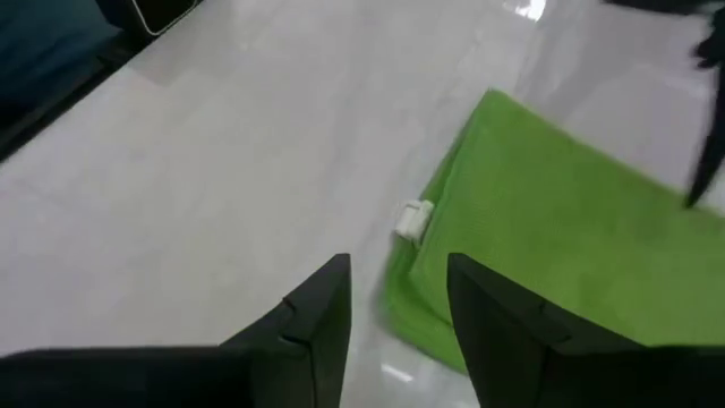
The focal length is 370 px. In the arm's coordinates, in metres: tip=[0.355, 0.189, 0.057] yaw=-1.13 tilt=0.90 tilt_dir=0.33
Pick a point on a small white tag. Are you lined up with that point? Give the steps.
Small white tag: pixel (414, 219)
Where the gripper would land if lowered vertically: (367, 317)
Gap right in the image ≈ 0.024 m
Gap up in the image ≈ 0.051 m
Image right, in the arm's axes = (cos(yaw), sin(yaw)) = (cos(-1.13), sin(-1.13)) = (0.427, -0.904)
Image up, in the arm's axes = (-sin(yaw), cos(yaw)) = (0.904, 0.427)
Move = gap right × image right + gap up × image up = 0.024 × (0.427, -0.904) + 0.051 × (0.904, 0.427) = (0.056, 0.000) m
Target = tip + move = (0.355, 0.189) + (0.056, 0.000) = (0.411, 0.189) m
Distance to move = √(0.056² + 0.000²) = 0.056 m
Lined up (within 0.02 m)? 0.056 ≥ 0.02, so no
